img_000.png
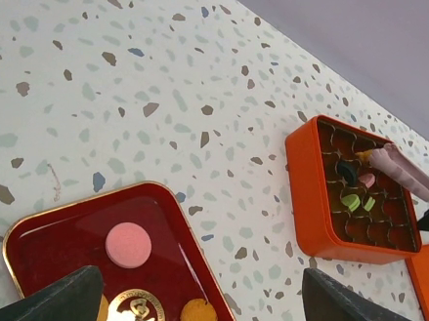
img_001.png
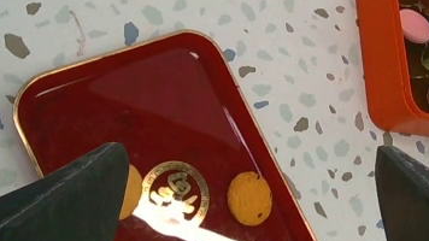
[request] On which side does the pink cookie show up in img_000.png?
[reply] left
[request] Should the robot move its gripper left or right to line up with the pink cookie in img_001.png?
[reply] right
